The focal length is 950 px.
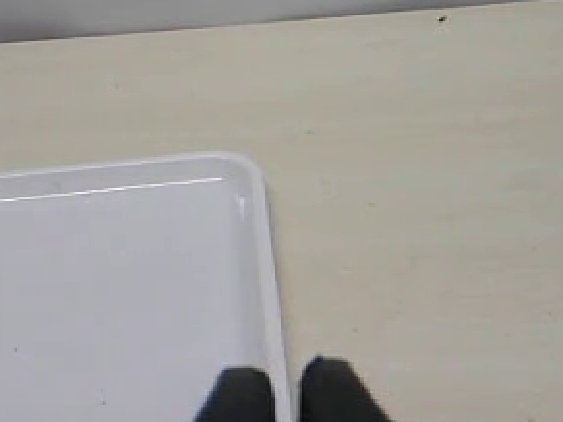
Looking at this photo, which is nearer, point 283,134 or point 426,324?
point 426,324

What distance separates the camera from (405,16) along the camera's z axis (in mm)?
668

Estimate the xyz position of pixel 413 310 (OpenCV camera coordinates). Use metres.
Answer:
(0.057, 0.043, 0.414)

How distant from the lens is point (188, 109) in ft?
1.91

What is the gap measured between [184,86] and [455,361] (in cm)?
29.3

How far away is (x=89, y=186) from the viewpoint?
0.51m

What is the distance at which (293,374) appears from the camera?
38.7 centimetres

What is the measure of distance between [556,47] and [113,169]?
0.957ft

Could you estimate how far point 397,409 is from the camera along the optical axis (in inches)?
14.50

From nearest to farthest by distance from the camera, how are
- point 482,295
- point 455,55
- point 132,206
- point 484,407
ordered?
point 484,407
point 482,295
point 132,206
point 455,55

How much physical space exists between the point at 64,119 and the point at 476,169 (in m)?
0.25

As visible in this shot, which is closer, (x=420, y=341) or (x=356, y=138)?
(x=420, y=341)

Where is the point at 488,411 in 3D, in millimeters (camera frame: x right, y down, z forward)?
(78, 76, 364)

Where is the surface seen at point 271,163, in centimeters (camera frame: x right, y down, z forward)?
(-0.5, -2.6, 52.3)

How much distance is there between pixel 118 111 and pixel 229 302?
207 millimetres

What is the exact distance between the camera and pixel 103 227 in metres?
0.48

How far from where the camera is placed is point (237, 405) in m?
0.10

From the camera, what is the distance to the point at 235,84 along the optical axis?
0.60m

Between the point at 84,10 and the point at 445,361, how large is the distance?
0.41 metres

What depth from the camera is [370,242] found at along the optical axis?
457mm

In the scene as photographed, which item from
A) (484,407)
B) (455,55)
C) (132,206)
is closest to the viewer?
(484,407)

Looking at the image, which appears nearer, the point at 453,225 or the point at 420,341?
the point at 420,341

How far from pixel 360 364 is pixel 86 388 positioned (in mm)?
113
